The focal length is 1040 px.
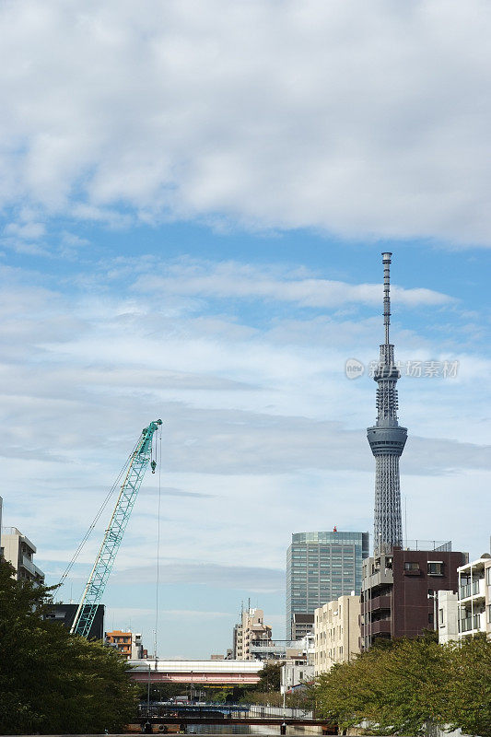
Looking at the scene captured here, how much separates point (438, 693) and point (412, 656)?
15.0 meters

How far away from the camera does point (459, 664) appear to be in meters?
60.3

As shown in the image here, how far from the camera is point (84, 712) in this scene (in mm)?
52281

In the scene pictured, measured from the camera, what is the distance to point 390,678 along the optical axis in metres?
75.8

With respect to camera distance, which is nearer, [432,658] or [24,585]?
[24,585]

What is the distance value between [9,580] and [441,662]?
31.0m

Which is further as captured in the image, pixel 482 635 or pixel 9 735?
pixel 482 635

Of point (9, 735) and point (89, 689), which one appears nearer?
point (9, 735)

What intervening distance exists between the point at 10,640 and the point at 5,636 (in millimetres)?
275

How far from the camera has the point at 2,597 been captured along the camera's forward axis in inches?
1796

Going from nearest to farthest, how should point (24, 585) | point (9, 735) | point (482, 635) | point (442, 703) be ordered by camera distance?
1. point (9, 735)
2. point (24, 585)
3. point (442, 703)
4. point (482, 635)

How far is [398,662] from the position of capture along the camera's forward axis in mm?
76750

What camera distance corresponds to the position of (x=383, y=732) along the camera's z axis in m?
75.9

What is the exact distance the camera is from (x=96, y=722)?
207ft

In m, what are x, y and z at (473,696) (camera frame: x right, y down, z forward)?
(11.99, 17.25, 54.81)

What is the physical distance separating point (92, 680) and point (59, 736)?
1131 inches

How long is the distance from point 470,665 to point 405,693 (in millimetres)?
13694

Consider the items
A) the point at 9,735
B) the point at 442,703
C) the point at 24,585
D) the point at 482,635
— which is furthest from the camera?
the point at 482,635

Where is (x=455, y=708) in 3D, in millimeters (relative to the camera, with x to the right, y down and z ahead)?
(11286, 18290, 55906)

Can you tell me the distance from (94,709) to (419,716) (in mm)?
22255

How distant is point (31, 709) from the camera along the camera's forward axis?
147ft

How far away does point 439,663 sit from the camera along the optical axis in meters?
68.7

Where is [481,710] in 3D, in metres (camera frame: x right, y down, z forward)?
(12.38, 17.97, 54.62)
